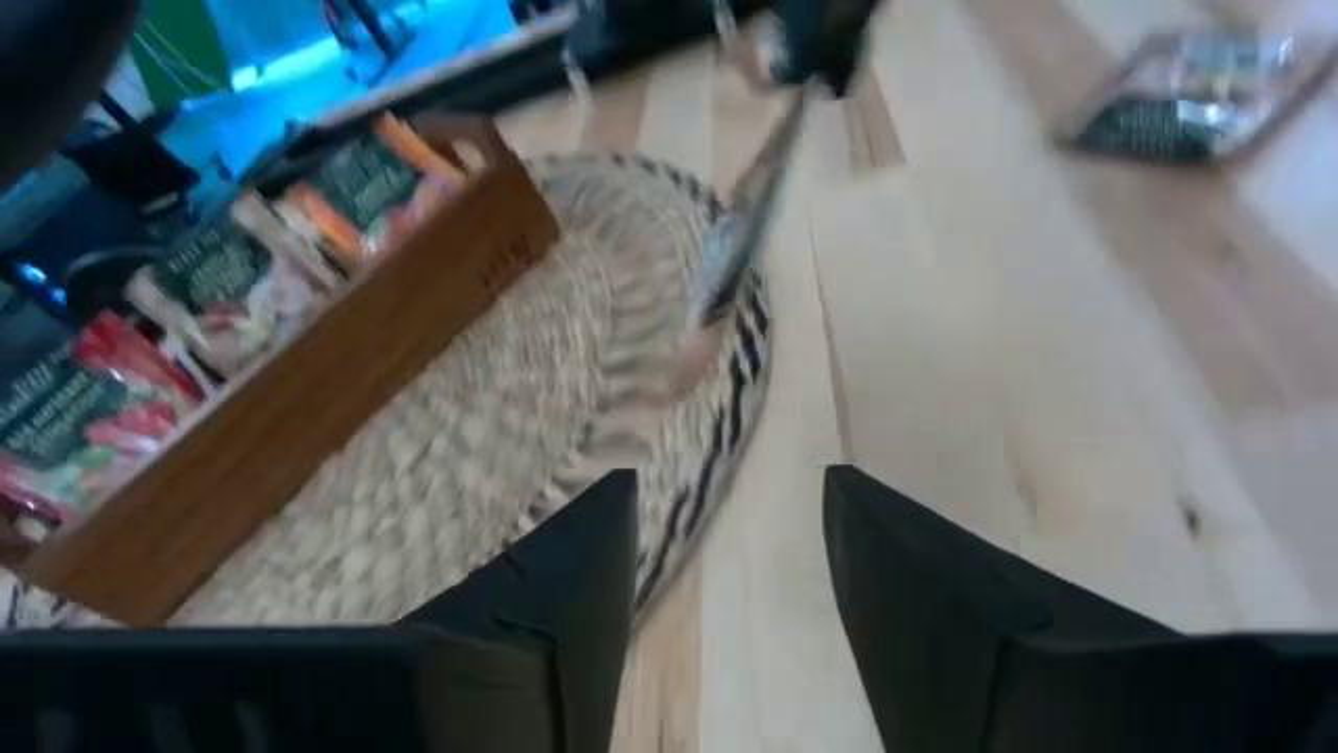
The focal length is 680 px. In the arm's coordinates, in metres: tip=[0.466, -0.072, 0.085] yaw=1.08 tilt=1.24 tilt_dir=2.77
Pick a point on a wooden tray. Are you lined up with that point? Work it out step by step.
Wooden tray: pixel (128, 561)
Going straight down, the gripper lands at: (833, 708)
Gap right in the picture ≈ -0.236 m
Gap up in the picture ≈ 0.072 m
Picture right, in the arm's axes = (cos(yaw), sin(yaw)) = (cos(1.08), sin(1.08)) = (0.471, 0.882)
Picture up, in the arm's axes = (-sin(yaw), cos(yaw)) = (-0.882, 0.471)
Move = gap right · picture right + gap up · picture up = -0.236 · (0.471, 0.882) + 0.072 · (-0.882, 0.471) = (-0.175, -0.174) m
Target = tip + move = (0.466, -0.072) + (-0.175, -0.174) = (0.291, -0.246) m
Distance to move = √((-0.175)² + (-0.174)²) = 0.247 m
Lined up (within 0.02 m)? 0.247 ≥ 0.02, so no
